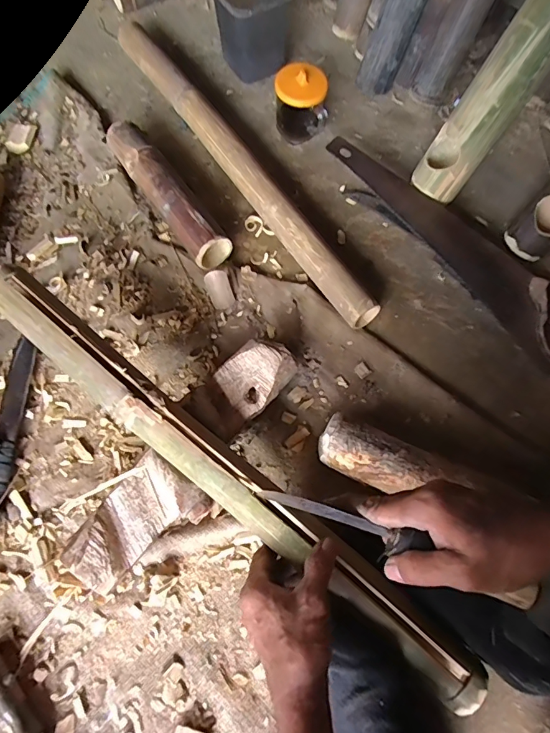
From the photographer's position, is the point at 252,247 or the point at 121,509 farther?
the point at 252,247

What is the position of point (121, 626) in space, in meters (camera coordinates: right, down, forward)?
(-0.165, 0.279, 0.470)

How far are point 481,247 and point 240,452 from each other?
0.434 meters

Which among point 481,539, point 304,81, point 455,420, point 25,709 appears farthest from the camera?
point 304,81

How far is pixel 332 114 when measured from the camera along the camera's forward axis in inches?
28.79

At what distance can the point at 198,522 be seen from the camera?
0.495 metres

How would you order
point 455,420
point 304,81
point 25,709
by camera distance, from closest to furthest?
point 25,709 → point 455,420 → point 304,81

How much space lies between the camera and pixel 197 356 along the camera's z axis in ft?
1.923

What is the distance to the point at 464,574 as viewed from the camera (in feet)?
1.041

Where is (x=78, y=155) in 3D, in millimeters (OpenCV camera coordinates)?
(-306, -328, 682)

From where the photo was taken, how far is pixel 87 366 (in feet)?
1.515

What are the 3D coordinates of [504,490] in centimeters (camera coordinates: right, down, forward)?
(25.5, 13.7, 48.7)

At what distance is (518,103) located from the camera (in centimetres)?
54.3

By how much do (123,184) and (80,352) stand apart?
330mm

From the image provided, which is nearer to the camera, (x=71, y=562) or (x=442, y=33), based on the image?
(x=71, y=562)

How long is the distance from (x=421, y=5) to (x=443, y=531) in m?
0.721

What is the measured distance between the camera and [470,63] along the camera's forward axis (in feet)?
2.546

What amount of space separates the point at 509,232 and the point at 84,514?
68.0cm

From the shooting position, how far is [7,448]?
518mm

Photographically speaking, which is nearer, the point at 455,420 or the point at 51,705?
the point at 51,705

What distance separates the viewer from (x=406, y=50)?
0.689 meters

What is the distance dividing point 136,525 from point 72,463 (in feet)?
0.415

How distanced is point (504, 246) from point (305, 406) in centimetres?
37.9
